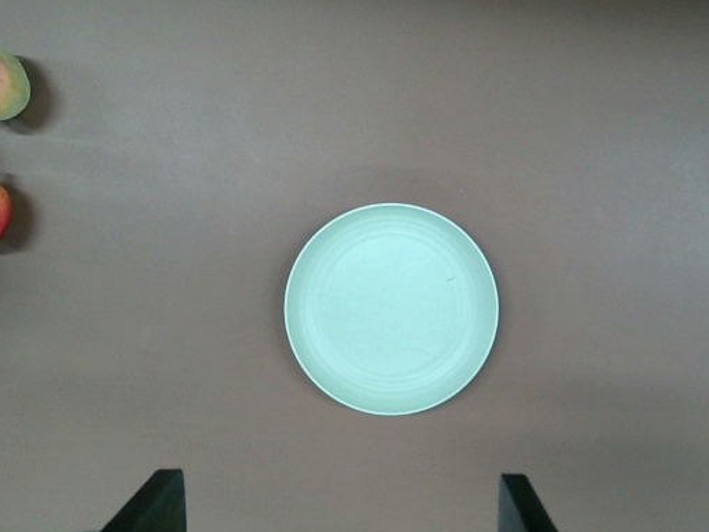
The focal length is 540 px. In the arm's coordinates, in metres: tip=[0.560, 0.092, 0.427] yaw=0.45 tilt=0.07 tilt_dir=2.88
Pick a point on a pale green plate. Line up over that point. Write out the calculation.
Pale green plate: pixel (391, 308)
Going straight down, the gripper lands at: (388, 316)
Error right in the picture ≈ 0.003 m
Error up in the picture ≈ 0.007 m
Picture right, in the arm's axes = (cos(yaw), sin(yaw)) = (cos(0.45), sin(0.45)) = (0.900, 0.435)
Picture up, in the arm's axes = (-sin(yaw), cos(yaw)) = (-0.435, 0.900)
Move = error right × picture right + error up × picture up = 0.003 × (0.900, 0.435) + 0.007 × (-0.435, 0.900) = (0.000, 0.008) m
New position = tip + move = (0.560, 0.092) + (0.000, 0.008) = (0.560, 0.100) m
Distance to move = √(0.000² + 0.008²) = 0.008 m
Lined up already (within 0.02 m)? 0.008 < 0.02, so yes
